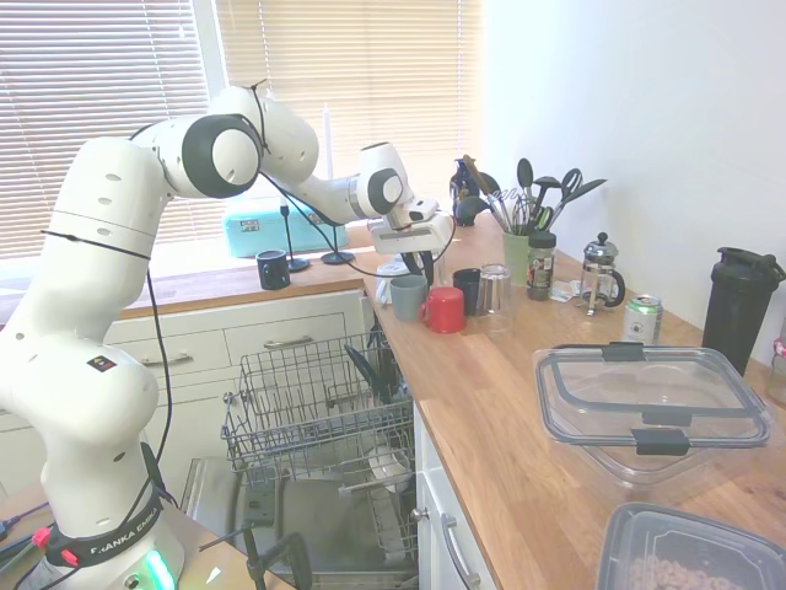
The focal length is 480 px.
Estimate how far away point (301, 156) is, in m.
0.76
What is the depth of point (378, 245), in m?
1.16
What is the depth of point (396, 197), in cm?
97.7
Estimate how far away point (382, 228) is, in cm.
111.8
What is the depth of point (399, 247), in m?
1.13
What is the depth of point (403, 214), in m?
1.04
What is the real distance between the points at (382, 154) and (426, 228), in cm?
18.4
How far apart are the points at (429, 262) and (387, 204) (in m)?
0.23
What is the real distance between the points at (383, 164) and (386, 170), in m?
0.02
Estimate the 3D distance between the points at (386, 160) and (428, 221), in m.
0.15
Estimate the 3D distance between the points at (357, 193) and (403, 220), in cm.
14.2
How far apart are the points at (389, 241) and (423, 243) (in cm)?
8.8
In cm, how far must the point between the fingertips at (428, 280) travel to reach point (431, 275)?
2.2
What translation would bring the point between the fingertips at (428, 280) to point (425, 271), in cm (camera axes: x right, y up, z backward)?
-0.8, 2.2, 3.1
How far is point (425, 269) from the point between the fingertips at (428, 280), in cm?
4.3
